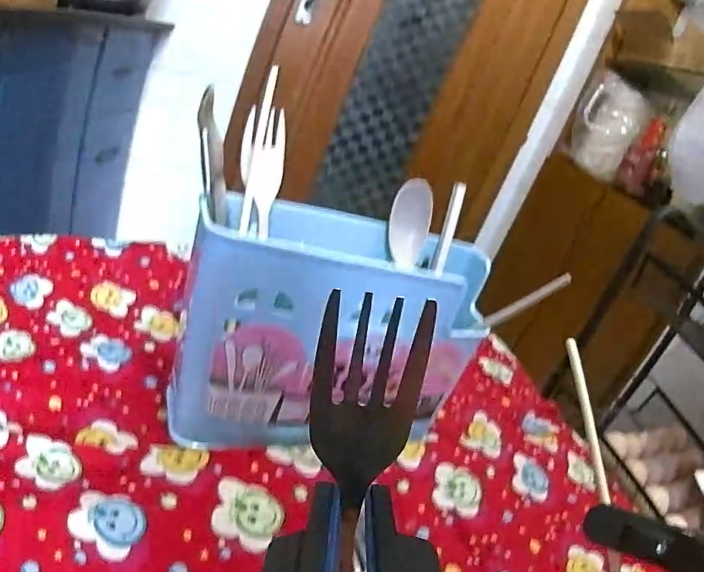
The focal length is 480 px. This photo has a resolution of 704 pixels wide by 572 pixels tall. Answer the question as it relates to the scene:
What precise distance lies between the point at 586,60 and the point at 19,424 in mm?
1628

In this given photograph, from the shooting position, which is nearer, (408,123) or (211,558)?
(211,558)

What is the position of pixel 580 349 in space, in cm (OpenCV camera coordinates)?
(31.0, 7.7, 59.2)

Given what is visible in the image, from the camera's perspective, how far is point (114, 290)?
0.377 m

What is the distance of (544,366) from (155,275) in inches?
37.77

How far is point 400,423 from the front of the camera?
0.119m

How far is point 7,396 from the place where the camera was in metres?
0.240

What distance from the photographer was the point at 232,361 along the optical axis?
247 millimetres

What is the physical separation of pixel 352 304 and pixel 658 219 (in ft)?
1.537

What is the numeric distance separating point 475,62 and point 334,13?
1.446 feet

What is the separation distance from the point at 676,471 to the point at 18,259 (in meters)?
0.797

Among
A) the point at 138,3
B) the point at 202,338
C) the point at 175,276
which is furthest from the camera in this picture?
the point at 138,3

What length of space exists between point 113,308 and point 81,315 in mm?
30

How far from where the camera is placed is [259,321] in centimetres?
24.0

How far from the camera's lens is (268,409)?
26.9cm

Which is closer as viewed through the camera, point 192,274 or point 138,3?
point 192,274

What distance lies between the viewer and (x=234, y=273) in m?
0.225

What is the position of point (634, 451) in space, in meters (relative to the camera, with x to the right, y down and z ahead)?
(0.359, 0.193, 0.500)

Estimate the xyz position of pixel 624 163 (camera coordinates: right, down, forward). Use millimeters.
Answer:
(683, -341, 1051)

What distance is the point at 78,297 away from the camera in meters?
0.352

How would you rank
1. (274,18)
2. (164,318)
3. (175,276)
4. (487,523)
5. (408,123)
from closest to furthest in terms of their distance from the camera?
(487,523), (164,318), (175,276), (274,18), (408,123)

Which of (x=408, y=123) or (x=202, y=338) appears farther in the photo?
(x=408, y=123)

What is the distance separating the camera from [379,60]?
1311 mm
